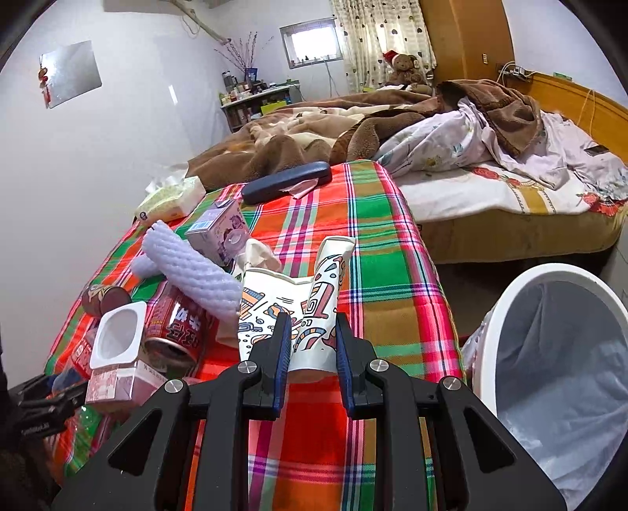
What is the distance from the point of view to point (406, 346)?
0.502 ft

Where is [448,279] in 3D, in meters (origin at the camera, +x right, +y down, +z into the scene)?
(0.459, 0.059, 0.697)

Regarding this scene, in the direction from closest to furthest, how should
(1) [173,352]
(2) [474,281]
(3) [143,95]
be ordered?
(1) [173,352] < (2) [474,281] < (3) [143,95]

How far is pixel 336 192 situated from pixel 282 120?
42.20 inches

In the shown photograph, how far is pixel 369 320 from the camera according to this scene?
0.177 meters

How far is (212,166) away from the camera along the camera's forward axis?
55.1cm

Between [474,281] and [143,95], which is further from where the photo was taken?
[143,95]

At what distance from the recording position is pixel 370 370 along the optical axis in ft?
0.241

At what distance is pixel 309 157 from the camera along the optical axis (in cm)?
53.8

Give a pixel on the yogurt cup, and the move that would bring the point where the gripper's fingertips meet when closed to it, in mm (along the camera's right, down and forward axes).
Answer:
(117,334), offset (-167, 28, 27)

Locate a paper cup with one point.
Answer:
(290, 310)

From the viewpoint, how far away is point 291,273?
0.236 m

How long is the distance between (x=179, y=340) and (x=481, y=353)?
0.217 metres

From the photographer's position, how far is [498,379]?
111mm

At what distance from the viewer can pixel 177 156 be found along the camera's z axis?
144.0 cm

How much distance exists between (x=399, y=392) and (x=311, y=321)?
2.34 inches

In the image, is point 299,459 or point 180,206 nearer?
point 299,459

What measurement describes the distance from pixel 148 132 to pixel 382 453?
68.83 inches

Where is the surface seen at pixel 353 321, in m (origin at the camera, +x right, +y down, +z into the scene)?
(0.035, 0.046, 0.180)
